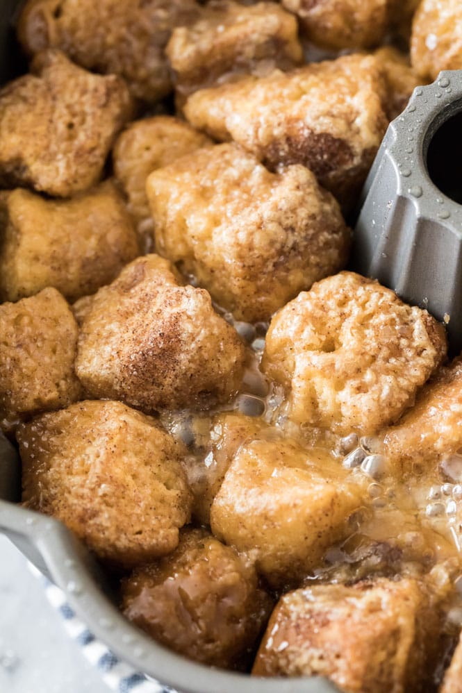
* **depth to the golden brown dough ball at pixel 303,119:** 29.9 centimeters
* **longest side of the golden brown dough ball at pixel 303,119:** 4.7 centimeters
